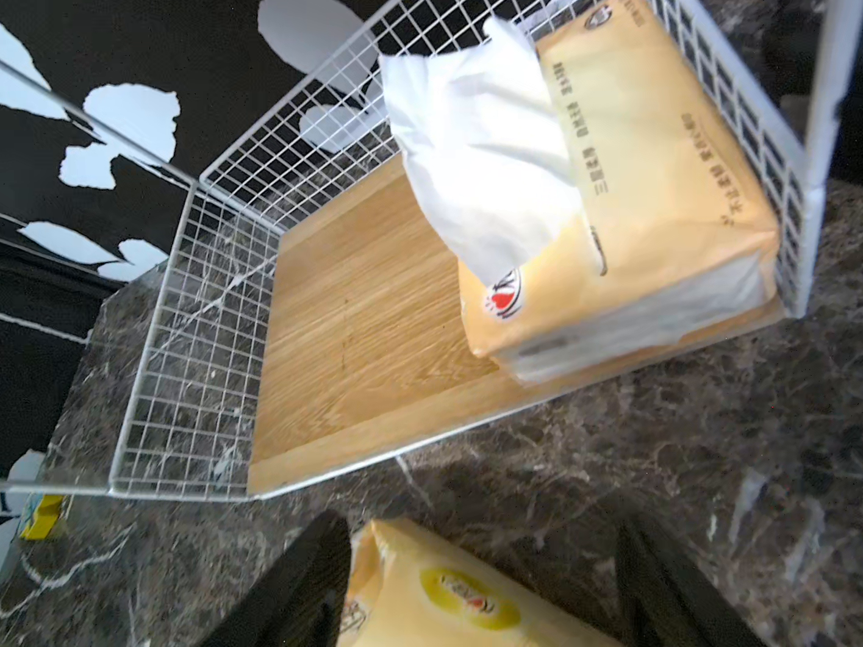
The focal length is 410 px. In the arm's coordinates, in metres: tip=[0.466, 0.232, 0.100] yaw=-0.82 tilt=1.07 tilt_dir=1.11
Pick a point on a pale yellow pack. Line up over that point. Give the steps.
Pale yellow pack: pixel (679, 224)
Spot straight below the gripper: (594, 528)
Offset right in the picture ≈ 0.055 m
Offset up in the picture ≈ 0.068 m
Picture right, in the arm's axes = (cos(yaw), sin(yaw)) = (cos(-0.82), sin(-0.82)) = (0.682, -0.731)
Picture up, in the arm's axes = (-sin(yaw), cos(yaw)) = (0.731, 0.682)
Move = offset right × picture right + offset up × picture up = 0.055 × (0.682, -0.731) + 0.068 × (0.731, 0.682) = (0.087, 0.006) m
Goal = tip + move = (0.466, 0.232) + (0.087, 0.006) = (0.553, 0.238) m
Distance to move = √(0.087² + 0.006²) = 0.087 m
Already lined up (within 0.02 m)? 0.087 ≥ 0.02, so no
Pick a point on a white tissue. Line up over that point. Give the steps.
White tissue: pixel (472, 114)
Spot straight below the gripper: (594, 528)
Offset right in the picture ≈ -0.005 m
Offset up in the picture ≈ 0.131 m
Picture right, in the arm's axes = (cos(yaw), sin(yaw)) = (cos(-0.82), sin(-0.82)) = (0.682, -0.731)
Picture up, in the arm's axes = (-sin(yaw), cos(yaw)) = (0.731, 0.682)
Move = offset right × picture right + offset up × picture up = -0.005 × (0.682, -0.731) + 0.131 × (0.731, 0.682) = (0.092, 0.093) m
Goal = tip + move = (0.466, 0.232) + (0.092, 0.093) = (0.558, 0.325) m
Distance to move = √(0.092² + 0.093²) = 0.131 m
Already lined up (within 0.02 m)? 0.131 ≥ 0.02, so no
